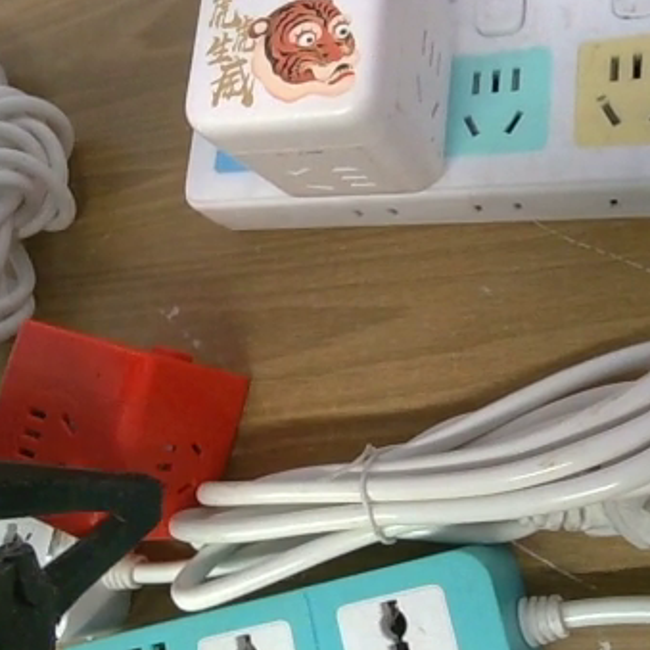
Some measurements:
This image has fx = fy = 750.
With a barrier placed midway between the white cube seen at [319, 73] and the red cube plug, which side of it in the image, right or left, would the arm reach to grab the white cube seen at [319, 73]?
Right
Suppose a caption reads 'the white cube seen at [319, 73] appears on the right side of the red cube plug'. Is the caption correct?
Yes
